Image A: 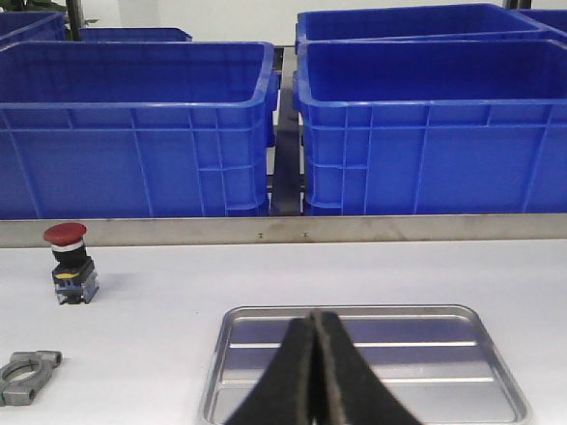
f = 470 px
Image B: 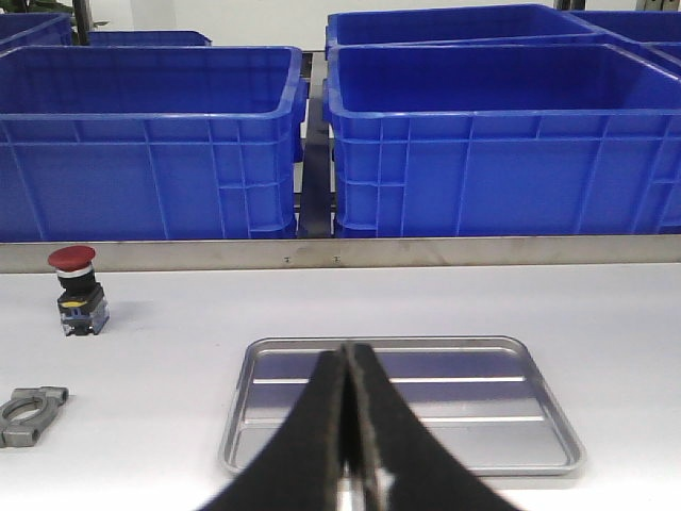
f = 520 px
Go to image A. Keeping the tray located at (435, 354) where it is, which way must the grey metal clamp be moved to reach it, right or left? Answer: right
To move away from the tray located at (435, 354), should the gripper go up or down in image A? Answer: up
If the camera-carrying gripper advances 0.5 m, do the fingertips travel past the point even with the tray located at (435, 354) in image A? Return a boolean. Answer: true
